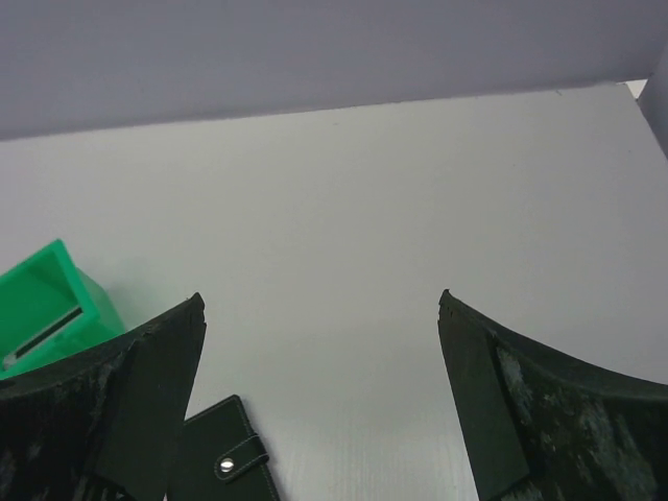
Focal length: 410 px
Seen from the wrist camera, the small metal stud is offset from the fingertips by eight centimetres to the left.
